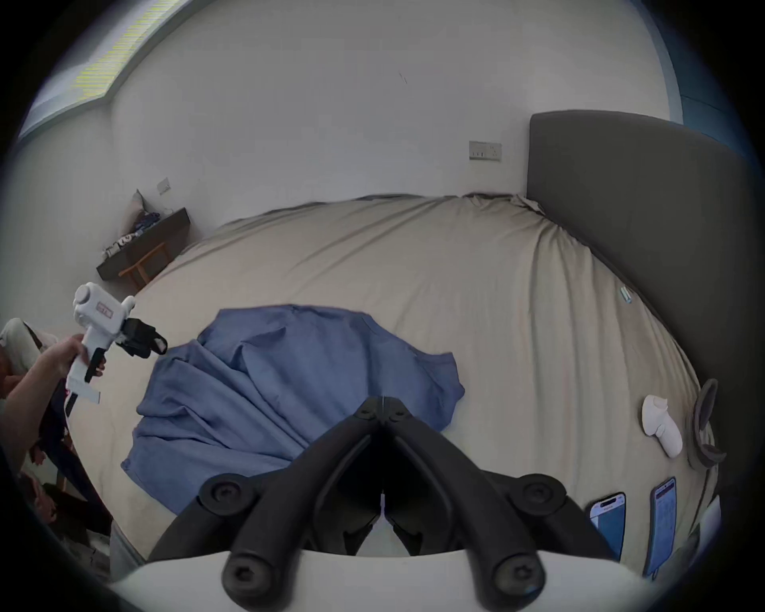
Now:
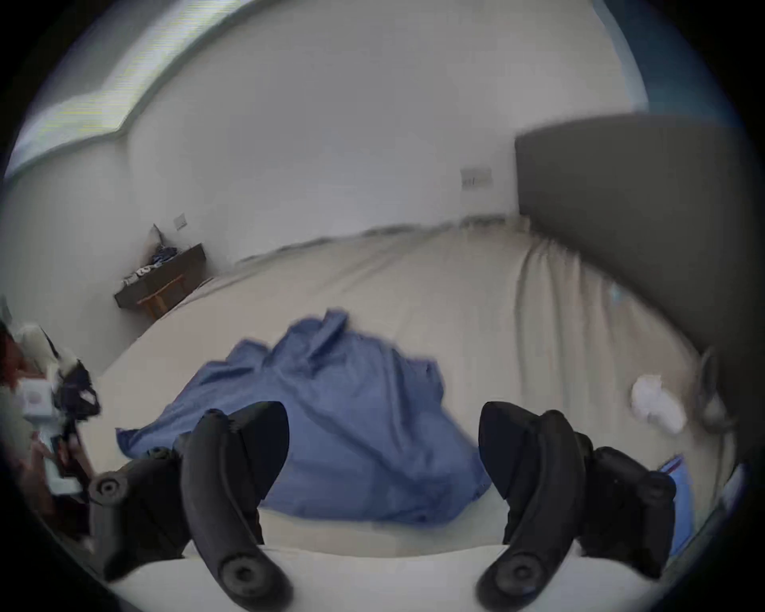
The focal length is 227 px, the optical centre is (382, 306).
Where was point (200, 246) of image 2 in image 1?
[183, 211]
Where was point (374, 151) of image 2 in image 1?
[376, 112]
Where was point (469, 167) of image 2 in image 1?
[478, 141]
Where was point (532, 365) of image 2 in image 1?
[546, 372]
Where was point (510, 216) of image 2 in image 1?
[518, 194]
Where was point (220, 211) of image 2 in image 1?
[206, 173]
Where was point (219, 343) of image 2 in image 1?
[196, 322]
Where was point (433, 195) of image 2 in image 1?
[437, 164]
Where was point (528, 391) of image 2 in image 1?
[541, 403]
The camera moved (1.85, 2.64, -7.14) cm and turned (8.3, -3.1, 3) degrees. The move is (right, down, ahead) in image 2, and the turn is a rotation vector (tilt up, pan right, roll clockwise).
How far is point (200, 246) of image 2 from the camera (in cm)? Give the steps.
In image 1: (183, 211)
Lens distortion: too large to triangulate
Depth by eye ≈ 140.8 cm
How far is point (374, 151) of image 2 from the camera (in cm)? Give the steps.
In image 1: (376, 112)
Lens distortion: too large to triangulate
Depth by eye ≈ 104.6 cm
